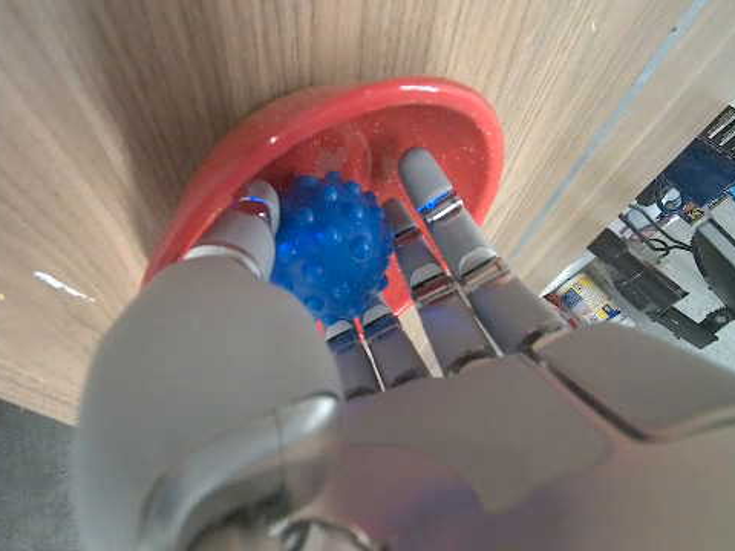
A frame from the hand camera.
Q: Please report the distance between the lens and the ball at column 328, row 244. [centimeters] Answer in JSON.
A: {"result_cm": 12.0}
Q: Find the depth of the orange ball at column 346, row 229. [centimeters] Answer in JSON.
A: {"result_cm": null}
